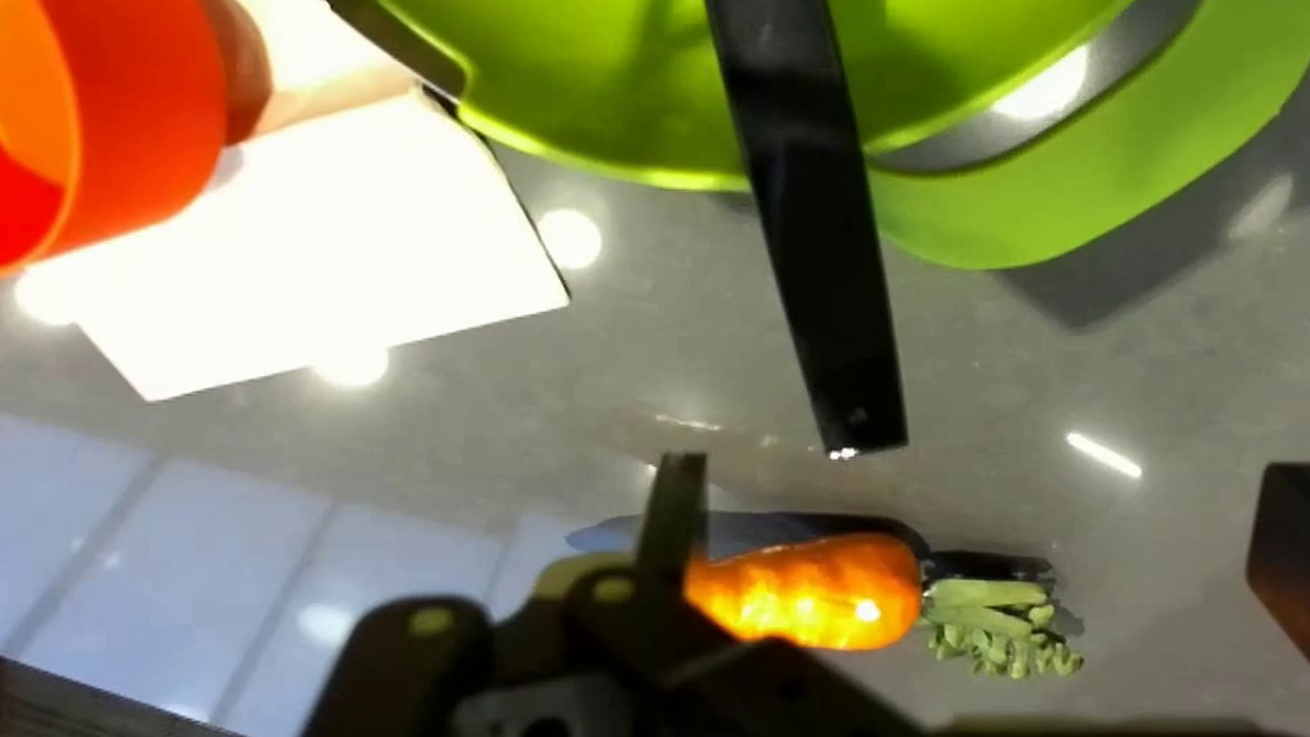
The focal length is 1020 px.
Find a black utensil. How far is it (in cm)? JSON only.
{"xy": [804, 195], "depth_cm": 18.3}
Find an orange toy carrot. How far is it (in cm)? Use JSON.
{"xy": [804, 590], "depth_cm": 34.5}
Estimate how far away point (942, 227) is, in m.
0.201
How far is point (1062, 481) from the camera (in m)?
0.358
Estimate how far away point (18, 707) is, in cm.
227.1
